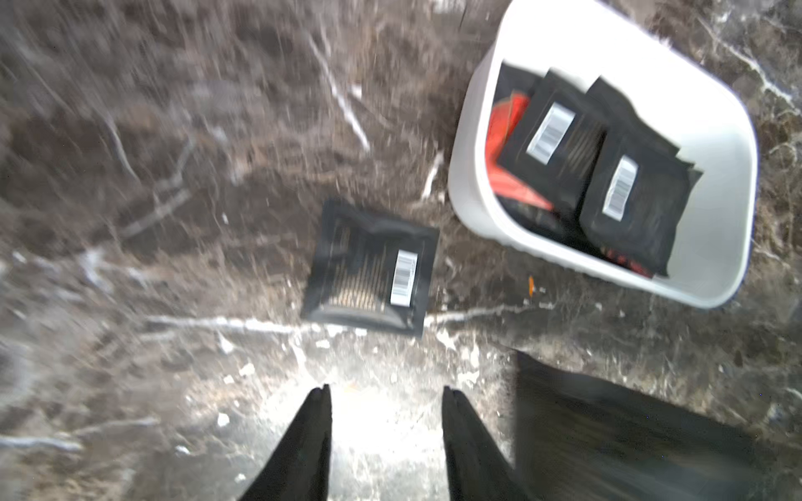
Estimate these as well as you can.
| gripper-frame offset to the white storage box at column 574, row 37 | Right by 14.3 centimetres, up by 12.4 centimetres, forward by 20.4 centimetres. |
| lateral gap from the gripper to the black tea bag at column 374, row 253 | Left by 1.4 centimetres. |
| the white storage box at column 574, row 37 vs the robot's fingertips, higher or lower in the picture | Higher. |
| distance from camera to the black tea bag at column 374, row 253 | 20.2 centimetres. |
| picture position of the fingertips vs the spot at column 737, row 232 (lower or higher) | Lower. |
